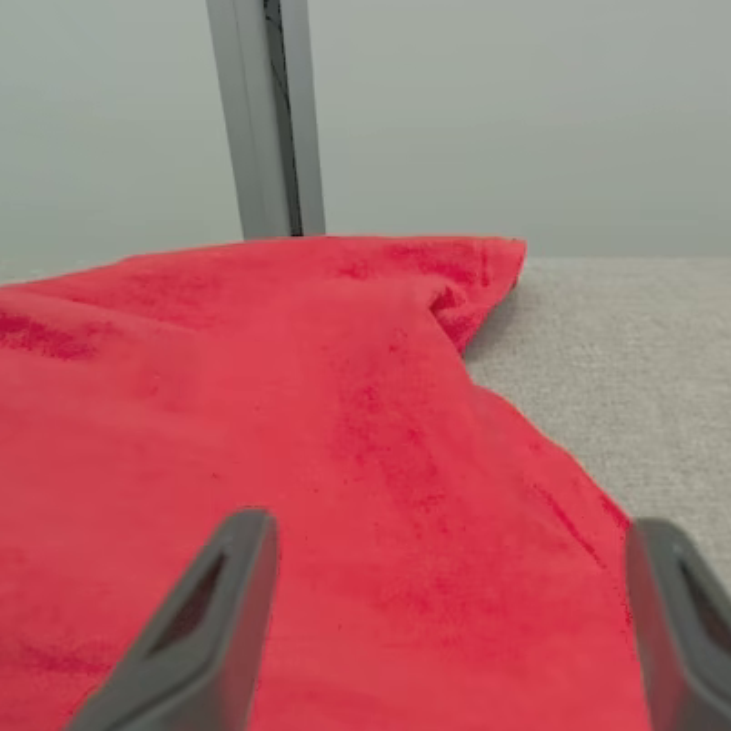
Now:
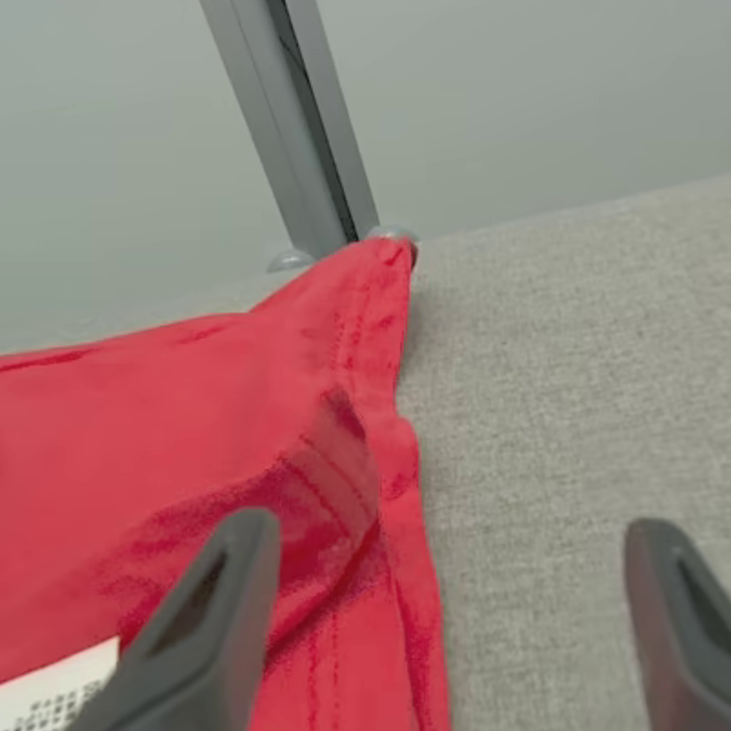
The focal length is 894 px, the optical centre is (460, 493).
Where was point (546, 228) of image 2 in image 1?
hidden
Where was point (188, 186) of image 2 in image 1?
[159, 168]
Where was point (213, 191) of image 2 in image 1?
[181, 178]
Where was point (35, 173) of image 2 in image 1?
[19, 125]
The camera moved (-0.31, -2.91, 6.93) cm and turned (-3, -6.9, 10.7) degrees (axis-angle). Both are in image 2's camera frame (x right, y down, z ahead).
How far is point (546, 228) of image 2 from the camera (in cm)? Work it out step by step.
In image 1: hidden, so can't triangulate
Depth ≈ 31.6 cm
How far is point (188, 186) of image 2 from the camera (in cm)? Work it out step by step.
In image 1: (159, 168)
Lens distortion: small
With the camera's turn undone = (159, 168) rotated by (3, 6.9, -10.7) degrees = (212, 178)
Disparity in x = 212 - 188 = 24 px
Pixels from centre = 212 - 460 = -248 px
Depth = (focal length × move right - pixels from centre × move ahead) / disparity = (894 × (-0.31) - (-248) × 6.93) / 24 = (-277.14 - (-1718.64)) / 24 = 1441.5 / 24 = 60.1 cm
